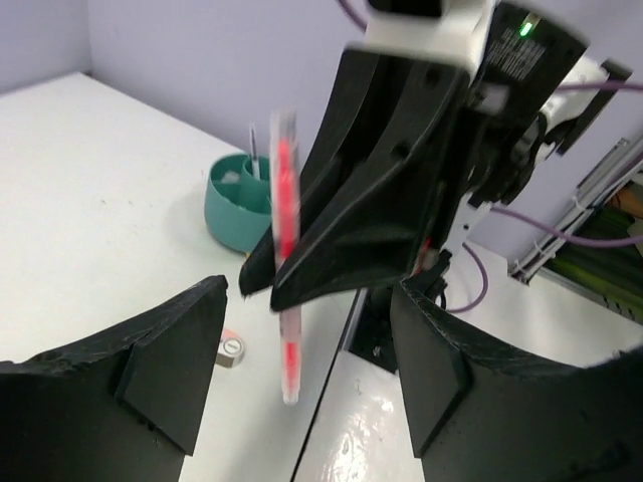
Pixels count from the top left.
Prompt: What's the 3D distance the spot at pixel (66, 228) to the spot at pixel (416, 312)?
Response: About 55.4 centimeters.

Prompt: Which one's further back, the spot at pixel (172, 250) or the spot at pixel (135, 312)?
Response: The spot at pixel (172, 250).

Prompt: What's the z-distance of the spot at pixel (66, 228) from the camera?
Response: About 52.1 centimeters.

Prompt: Quick one: depth of the spot at pixel (521, 181)?
Response: About 30.0 centimeters.

Prompt: Work out how far the spot at pixel (247, 379) is from the camera's viewpoint.
Response: About 45.4 centimeters.

